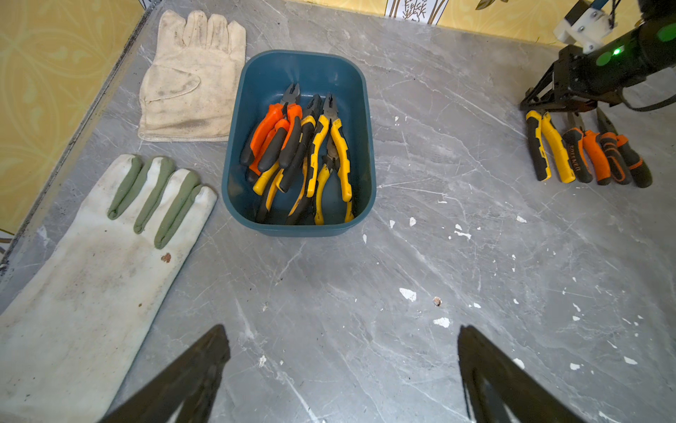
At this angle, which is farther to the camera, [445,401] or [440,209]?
[440,209]

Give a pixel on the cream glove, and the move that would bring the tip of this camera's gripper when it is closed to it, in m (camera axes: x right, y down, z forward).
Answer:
(190, 73), offset (-0.232, -0.240, 0.270)

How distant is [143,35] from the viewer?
394 millimetres

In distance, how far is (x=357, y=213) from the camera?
0.29 metres

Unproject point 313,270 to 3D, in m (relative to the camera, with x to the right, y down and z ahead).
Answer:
(-0.032, 0.074, 0.285)

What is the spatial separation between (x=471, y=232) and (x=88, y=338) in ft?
1.47

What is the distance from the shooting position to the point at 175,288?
26.2cm

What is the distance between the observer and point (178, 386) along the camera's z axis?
0.07m

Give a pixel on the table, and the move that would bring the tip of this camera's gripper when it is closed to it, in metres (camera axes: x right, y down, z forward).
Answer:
(365,278), offset (0.031, 0.034, 0.193)

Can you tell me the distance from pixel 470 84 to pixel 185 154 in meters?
0.49

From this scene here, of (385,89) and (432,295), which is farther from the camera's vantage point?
(385,89)

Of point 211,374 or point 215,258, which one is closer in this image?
point 211,374

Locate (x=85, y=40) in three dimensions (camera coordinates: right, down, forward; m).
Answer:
(-0.373, -0.225, 0.344)

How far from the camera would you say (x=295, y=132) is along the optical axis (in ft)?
0.96

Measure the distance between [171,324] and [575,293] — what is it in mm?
492

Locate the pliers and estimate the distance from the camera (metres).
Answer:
(313, 157), 0.296 metres

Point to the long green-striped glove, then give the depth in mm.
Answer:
[91, 293], 240 mm

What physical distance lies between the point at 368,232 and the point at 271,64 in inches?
10.01

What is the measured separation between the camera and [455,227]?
1.075 ft

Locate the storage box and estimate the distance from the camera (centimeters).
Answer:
(297, 228), 23.4 centimeters

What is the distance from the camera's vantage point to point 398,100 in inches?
16.00

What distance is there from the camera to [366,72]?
0.42 metres
